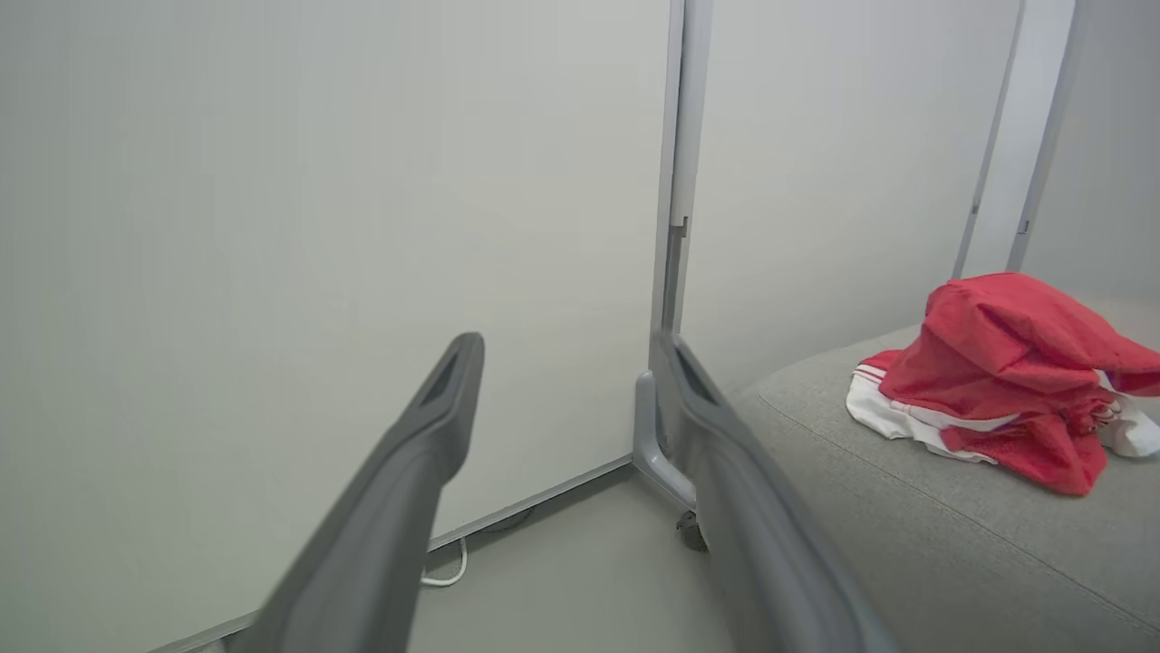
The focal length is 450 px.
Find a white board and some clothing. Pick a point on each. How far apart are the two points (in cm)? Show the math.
White board: pixel (323, 182), depth: about 45.1 cm
Clothing: pixel (992, 391), depth: about 35.7 cm
Gap in the image plane: about 63.6 cm
Depth gap = 45.1 - 35.7 = 9.4 cm
Distance = sqrt(gap in the image plane^2 + depth gap^2) = sqrt(63.6^2 + 9.4^2) = 64.3 cm
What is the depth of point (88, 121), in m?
0.345
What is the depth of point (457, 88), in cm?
49.2
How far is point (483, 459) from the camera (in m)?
0.654
